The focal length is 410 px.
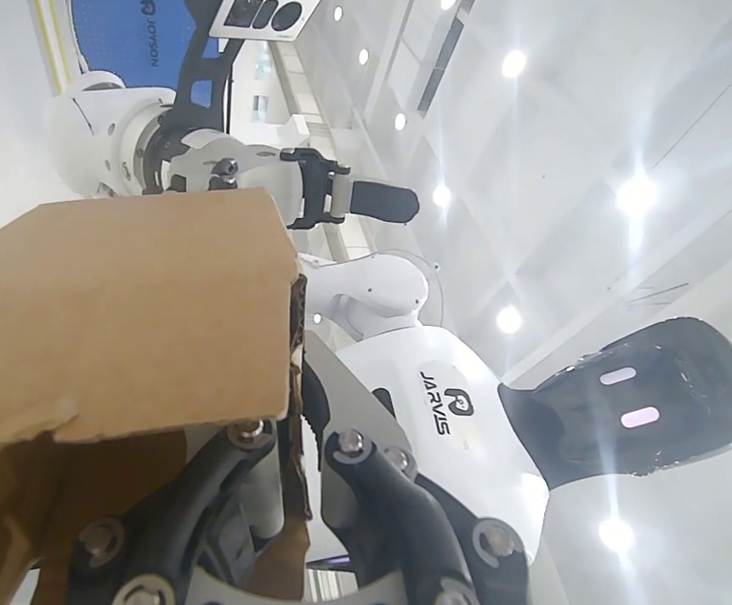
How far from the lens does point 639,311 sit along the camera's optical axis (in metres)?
4.133

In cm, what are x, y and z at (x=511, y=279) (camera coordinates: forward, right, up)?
(508.8, 168.4, 25.9)

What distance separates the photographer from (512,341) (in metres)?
5.045

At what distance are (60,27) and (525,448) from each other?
331.0cm

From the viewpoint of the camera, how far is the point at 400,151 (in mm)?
6451

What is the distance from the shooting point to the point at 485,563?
0.071 m

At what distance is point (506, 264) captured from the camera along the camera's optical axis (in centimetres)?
515.7

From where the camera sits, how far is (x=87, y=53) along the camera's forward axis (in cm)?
242.7

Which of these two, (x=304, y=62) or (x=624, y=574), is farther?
(x=304, y=62)

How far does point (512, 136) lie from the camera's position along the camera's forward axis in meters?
5.103

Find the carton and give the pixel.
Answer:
[77, 330]

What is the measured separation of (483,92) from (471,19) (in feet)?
2.959

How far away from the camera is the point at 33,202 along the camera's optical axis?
195.6cm

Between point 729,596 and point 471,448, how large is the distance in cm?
417.1

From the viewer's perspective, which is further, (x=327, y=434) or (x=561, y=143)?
(x=561, y=143)

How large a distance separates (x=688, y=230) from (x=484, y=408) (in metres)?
4.468

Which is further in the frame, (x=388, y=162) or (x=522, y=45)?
(x=388, y=162)

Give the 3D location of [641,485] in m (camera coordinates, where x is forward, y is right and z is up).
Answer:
(3.475, 2.259, -1.495)
